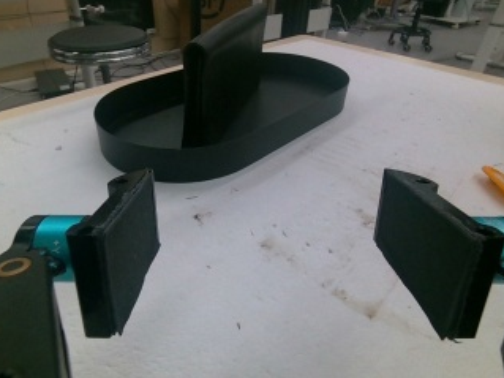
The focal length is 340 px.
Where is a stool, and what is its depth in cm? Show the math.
Pixel: (98, 45)
Endpoints: (51, 53), (147, 53)
Size in pixels = 147 - 51 = 96 px
Actual size ~ 28.1 cm
Depth = focal length * actual size / size in pixels = 340 * 28.1 / 96 = 99.5 cm
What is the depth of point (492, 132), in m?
0.354
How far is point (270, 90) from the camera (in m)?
0.423
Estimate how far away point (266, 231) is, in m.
0.222
